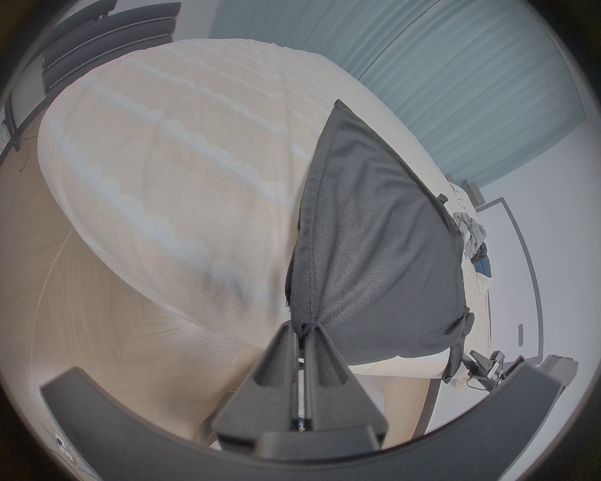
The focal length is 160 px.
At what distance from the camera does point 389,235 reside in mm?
184

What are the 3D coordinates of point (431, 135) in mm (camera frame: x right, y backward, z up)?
(1215, -1072, 968)

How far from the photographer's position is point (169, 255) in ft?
0.293

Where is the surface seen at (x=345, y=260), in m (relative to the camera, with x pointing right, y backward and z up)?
(0.042, -0.145, -0.018)

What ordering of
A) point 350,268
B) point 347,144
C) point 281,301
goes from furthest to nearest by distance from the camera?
point 347,144
point 350,268
point 281,301

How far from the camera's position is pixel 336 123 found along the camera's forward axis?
22.5 cm

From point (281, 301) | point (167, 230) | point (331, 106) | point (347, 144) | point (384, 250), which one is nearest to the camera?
point (167, 230)

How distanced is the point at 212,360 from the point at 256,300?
46.1cm

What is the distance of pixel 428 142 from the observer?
1.139m

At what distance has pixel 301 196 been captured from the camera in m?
0.148

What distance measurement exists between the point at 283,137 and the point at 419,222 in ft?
0.813

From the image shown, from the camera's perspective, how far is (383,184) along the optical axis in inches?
8.61

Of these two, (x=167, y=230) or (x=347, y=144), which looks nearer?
(x=167, y=230)

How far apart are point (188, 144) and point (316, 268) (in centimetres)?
15.0

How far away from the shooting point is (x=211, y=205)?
0.348 feet

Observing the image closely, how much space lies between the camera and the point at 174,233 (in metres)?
0.091

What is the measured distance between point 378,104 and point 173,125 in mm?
969

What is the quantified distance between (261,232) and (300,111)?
21.0 centimetres

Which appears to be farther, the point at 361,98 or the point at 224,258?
the point at 361,98

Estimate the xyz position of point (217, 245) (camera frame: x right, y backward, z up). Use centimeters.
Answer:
(-5.5, -10.2, -0.4)

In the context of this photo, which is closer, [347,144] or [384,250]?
[384,250]

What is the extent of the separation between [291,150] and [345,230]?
0.340 ft

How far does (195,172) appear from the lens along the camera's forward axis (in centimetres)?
10.6
